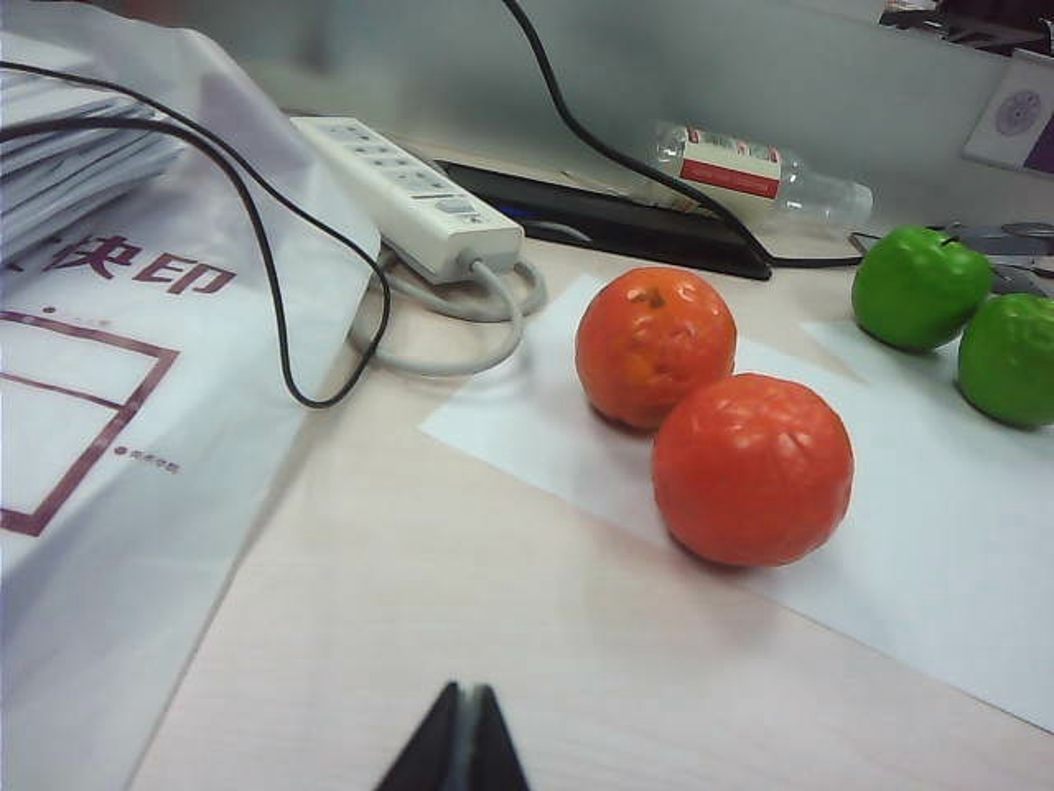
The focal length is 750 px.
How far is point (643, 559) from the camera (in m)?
0.300
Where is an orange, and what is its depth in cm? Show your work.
Position in the image: (656, 330)
Endpoints: (585, 390), (717, 292)
Size in the image = √((717 - 585)² + (390 - 292)²) = 164 px
True size ≈ 7.7 cm
Depth = focal length · true size / size in the image = 750 · 7.7 / 164 = 35.2 cm
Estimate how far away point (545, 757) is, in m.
0.226
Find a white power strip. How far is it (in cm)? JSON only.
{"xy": [433, 223], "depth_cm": 41.3}
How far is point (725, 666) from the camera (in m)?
0.267
